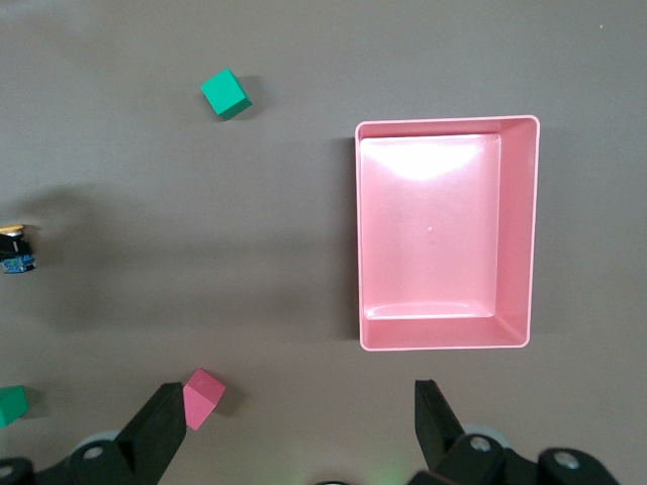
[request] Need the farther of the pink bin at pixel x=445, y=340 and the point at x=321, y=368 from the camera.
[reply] point at x=321, y=368
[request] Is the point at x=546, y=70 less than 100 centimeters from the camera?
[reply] yep
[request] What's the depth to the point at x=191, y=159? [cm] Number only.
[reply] 63.1
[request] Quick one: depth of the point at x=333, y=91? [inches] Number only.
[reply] 23.8
